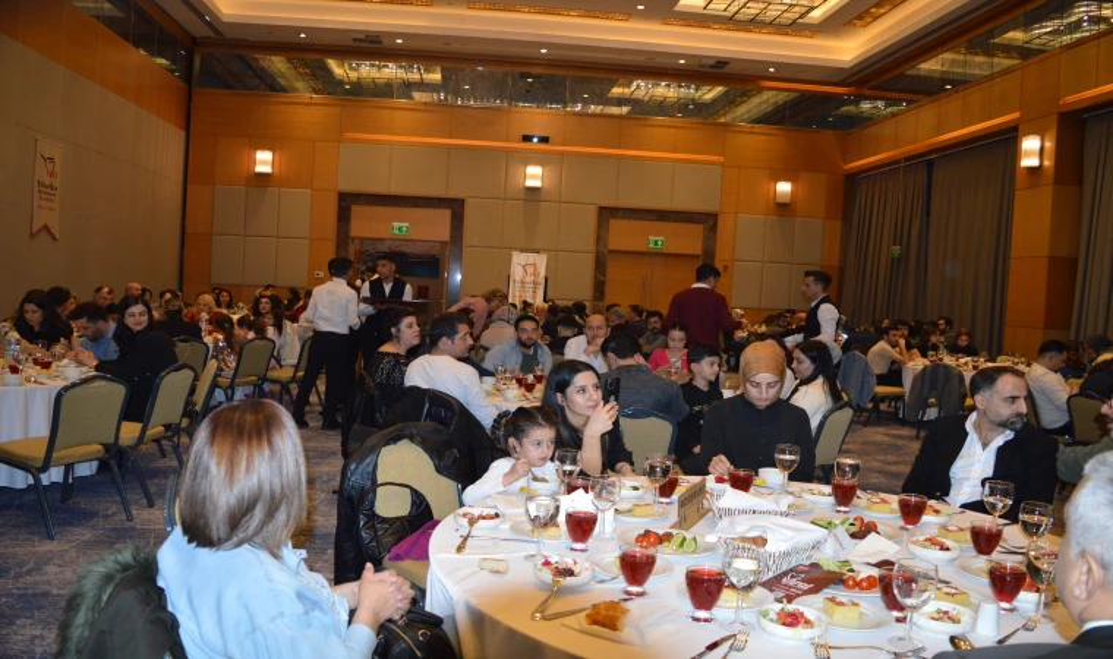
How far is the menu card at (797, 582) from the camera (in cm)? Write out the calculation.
Edges: (774, 596), (843, 574)
True span: about 17.1 cm
Apparent span = sqrt((843 - 774)^2 + (596 - 574)^2) = 72 px
Focal length: about 920 px
Distance = focal length * true span / apparent span = 920 * 17.1 / 72 = 218.5 cm
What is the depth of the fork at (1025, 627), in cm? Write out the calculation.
Edges: (1000, 644), (1038, 616)
True span: about 10.2 cm
Apparent span = sqrt((1038 - 1000)^2 + (644 - 616)^2) = 47 px
Distance = focal length * true span / apparent span = 920 * 10.2 / 47 = 199.7 cm
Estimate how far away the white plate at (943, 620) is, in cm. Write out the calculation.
Edges: (915, 614), (973, 625)
True span: about 12.4 cm
Apparent span = sqrt((973 - 915)^2 + (625 - 614)^2) = 59 px
Distance = focal length * true span / apparent span = 920 * 12.4 / 59 = 193.4 cm
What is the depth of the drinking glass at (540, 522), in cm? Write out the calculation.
Edges: (536, 494), (536, 561)
True span: about 16.1 cm
Apparent span = 561 - 494 = 67 px
Distance = focal length * true span / apparent span = 920 * 16.1 / 67 = 221.1 cm
